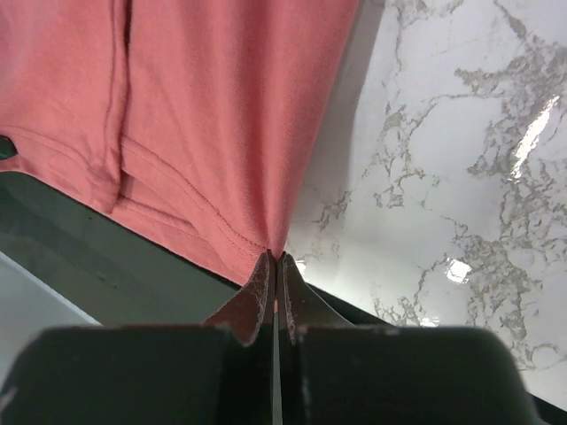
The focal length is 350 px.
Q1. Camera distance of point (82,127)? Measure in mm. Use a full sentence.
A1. Point (82,127) sits 215 mm from the camera.

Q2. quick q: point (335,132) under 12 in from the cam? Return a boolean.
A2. True

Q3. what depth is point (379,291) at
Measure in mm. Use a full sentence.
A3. The camera is separated from point (379,291) by 164 mm.

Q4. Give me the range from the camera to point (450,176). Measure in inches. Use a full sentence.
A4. Seen from the camera, point (450,176) lies at a depth of 5.2 in.

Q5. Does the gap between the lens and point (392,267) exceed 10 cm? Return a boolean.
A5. True

